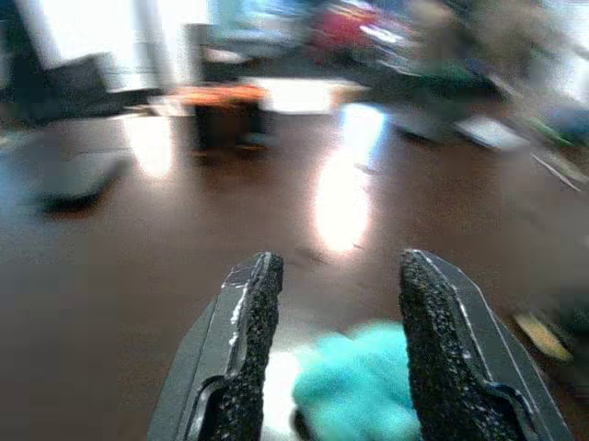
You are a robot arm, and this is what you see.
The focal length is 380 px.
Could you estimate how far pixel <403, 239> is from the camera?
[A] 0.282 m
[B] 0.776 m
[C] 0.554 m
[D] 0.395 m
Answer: [D] 0.395 m
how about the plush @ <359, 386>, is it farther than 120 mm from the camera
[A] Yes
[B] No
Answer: [A] Yes
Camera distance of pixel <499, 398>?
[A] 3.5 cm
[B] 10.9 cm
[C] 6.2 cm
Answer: [C] 6.2 cm
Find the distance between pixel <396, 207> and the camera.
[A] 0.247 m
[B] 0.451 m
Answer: [B] 0.451 m
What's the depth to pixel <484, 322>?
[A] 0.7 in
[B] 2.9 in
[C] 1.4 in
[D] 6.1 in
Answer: [B] 2.9 in
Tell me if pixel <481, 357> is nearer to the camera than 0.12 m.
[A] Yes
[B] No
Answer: [A] Yes
